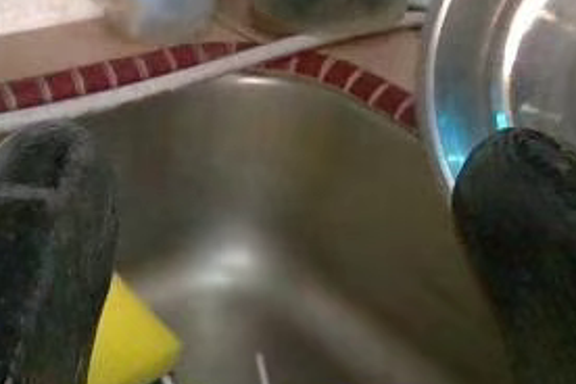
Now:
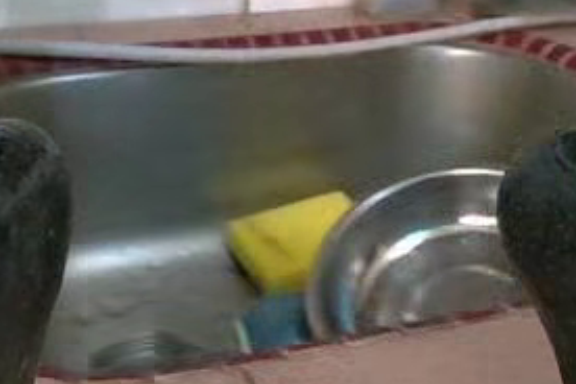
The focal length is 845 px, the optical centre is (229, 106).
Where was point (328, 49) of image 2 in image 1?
[79, 105]
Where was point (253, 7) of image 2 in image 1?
out of view
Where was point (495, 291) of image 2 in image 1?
out of view
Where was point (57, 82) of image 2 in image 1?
out of view
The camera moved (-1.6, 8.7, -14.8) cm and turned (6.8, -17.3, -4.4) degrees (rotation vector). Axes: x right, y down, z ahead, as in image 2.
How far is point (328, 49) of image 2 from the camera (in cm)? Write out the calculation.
Same point in image 1: (79, 105)
Lens distortion: small
With the camera's turn undone = (79, 105) rotated by (-6.8, 17.3, 4.4) degrees = (333, 204)
Disparity in y = 204 - 49 = 155 px
Pixels from centre = 204 - 106 = 98 px
Depth = (focal length · move down - pixels from centre · move ahead) / disparity = (845 · 8.7 - 98 · (-14.8)) / 155 = (7351.5 - (-1450.4)) / 155 = 8801.9 / 155 = 56.8 cm
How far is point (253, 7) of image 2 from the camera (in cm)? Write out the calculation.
Same point in image 1: out of view, so can't triangulate
Depth by eye ≈ 64.3 cm
